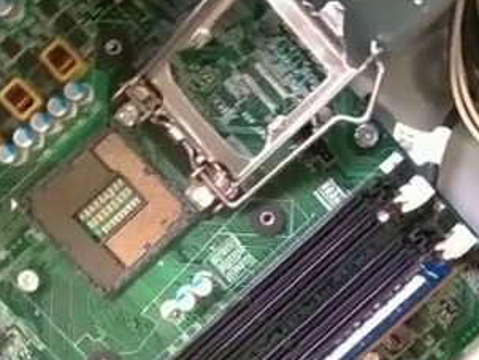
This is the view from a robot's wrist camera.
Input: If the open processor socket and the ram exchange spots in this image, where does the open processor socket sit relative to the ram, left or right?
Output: Right
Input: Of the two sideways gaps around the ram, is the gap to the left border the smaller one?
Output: No
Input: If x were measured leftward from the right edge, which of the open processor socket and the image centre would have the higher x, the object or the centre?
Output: The object
